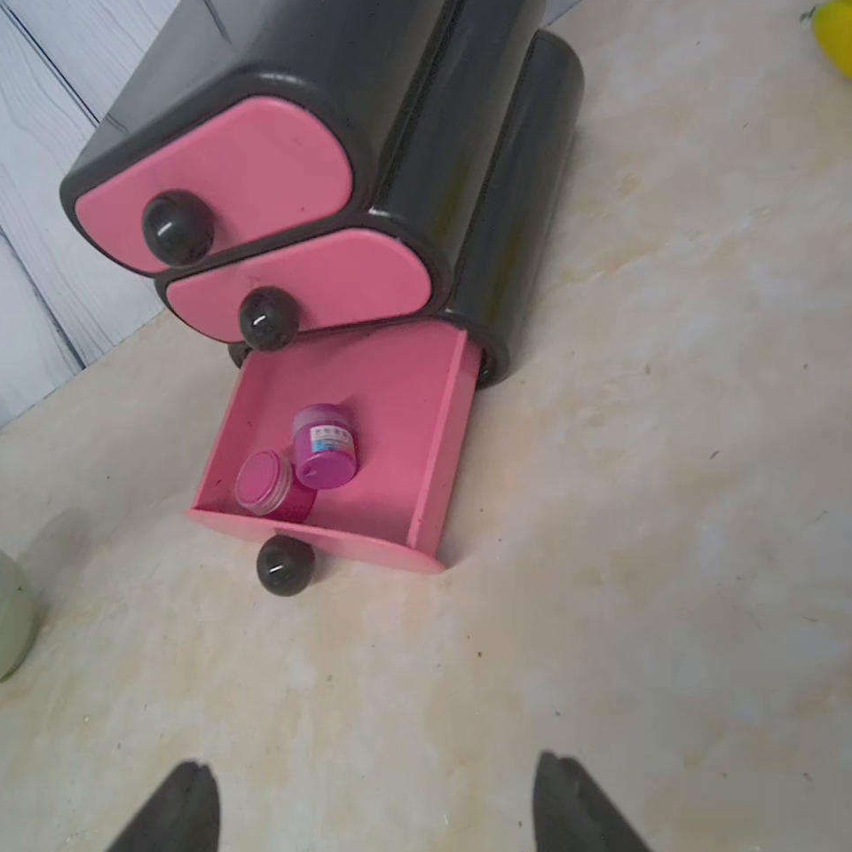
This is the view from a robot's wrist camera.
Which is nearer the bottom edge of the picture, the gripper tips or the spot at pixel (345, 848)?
the spot at pixel (345, 848)

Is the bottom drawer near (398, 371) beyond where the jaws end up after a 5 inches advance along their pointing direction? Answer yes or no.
yes

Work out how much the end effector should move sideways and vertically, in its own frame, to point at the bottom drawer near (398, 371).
0.3 inches right, then 1.4 inches down

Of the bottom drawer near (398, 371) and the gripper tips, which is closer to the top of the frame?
the bottom drawer near (398, 371)

